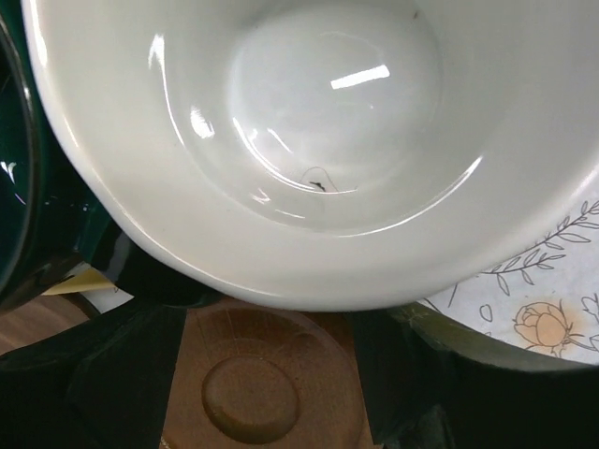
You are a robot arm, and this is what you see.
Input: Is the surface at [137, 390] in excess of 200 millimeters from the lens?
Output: no
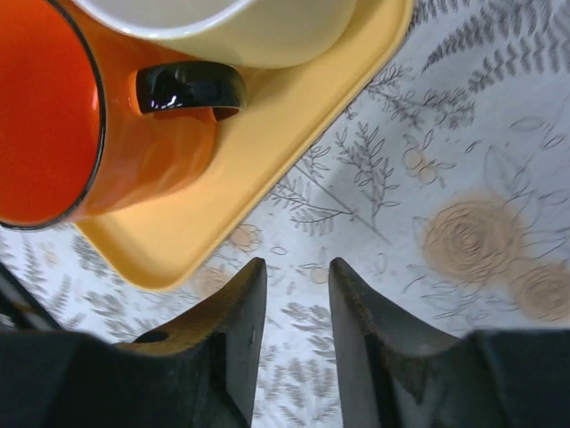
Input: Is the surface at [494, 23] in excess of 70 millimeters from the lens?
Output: yes
